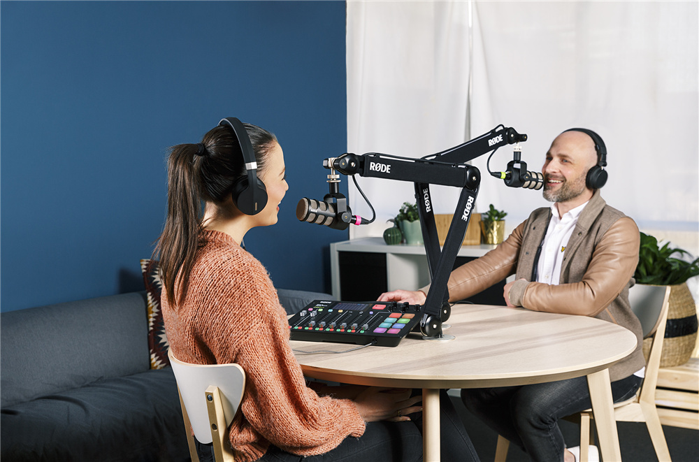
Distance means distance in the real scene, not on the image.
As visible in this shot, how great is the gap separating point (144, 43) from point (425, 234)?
192 cm

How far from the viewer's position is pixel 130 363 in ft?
8.36

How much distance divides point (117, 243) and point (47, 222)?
0.35 meters

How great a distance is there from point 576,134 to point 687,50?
4.18 feet

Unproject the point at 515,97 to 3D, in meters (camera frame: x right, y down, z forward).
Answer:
(1.00, -0.80, 3.62)

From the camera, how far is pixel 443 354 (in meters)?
1.43

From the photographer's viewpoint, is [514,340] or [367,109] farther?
[367,109]

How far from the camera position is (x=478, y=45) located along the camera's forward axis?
3.75 m

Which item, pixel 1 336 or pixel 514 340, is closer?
pixel 514 340

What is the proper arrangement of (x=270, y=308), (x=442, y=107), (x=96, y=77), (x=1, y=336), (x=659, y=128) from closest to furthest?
(x=270, y=308), (x=1, y=336), (x=96, y=77), (x=659, y=128), (x=442, y=107)

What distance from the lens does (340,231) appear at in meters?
4.25

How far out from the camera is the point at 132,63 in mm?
2809

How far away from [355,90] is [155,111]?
1672mm

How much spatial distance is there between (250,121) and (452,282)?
1689 mm

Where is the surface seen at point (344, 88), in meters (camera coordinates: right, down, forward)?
(-0.04, -1.00, 4.23)

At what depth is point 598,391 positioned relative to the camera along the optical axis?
158 centimetres

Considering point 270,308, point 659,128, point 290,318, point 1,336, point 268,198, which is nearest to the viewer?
point 270,308

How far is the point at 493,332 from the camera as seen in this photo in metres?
1.67

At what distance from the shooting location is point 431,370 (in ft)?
4.25

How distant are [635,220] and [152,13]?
272 centimetres

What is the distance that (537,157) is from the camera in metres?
3.54

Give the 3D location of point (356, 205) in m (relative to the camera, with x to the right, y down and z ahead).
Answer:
(0.05, -0.17, 4.14)

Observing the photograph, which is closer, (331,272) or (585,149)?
(585,149)
